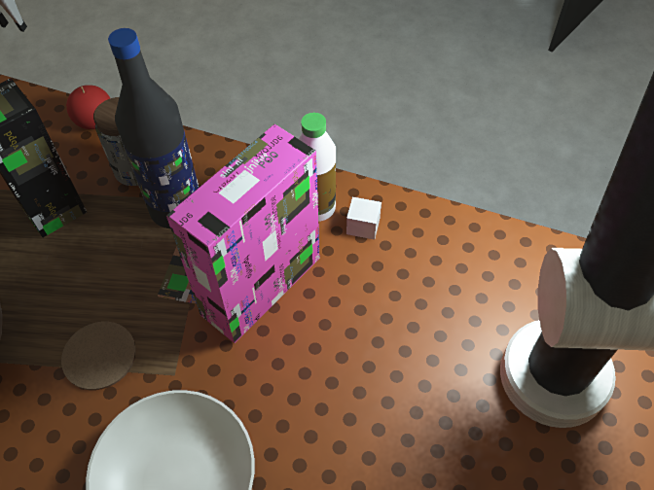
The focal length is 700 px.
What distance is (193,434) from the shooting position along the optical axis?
0.801m

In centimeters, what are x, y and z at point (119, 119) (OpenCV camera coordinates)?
(-24.2, -14.7, 81.0)

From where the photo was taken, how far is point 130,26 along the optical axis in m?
2.293

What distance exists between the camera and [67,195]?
935mm

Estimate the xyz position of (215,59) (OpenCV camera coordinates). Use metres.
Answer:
(-0.352, -0.584, 2.202)

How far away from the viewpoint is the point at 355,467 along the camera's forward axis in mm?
785

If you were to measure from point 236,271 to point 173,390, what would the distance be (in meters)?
0.183

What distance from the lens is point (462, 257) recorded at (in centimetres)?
93.7

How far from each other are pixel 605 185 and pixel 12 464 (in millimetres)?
1636

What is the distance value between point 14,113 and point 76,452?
1.306ft

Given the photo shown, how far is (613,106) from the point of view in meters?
2.074

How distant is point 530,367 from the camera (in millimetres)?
806

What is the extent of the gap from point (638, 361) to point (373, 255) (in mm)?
349

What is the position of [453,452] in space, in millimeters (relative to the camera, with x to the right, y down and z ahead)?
(142, 234, 794)

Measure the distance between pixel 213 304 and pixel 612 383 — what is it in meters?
0.464

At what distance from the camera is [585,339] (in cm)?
65.1

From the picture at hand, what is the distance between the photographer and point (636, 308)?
2.074 feet

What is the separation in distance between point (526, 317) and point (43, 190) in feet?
2.100
